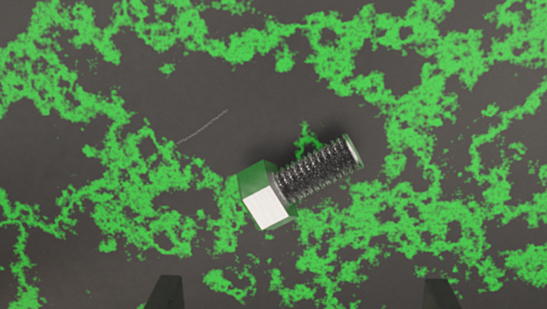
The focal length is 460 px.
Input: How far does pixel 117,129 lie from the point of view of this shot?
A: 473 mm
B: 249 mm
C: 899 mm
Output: B
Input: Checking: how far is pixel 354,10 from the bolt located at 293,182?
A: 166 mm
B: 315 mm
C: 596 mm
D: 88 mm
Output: D
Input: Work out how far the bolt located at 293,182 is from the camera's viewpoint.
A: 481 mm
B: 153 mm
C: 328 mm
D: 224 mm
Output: D
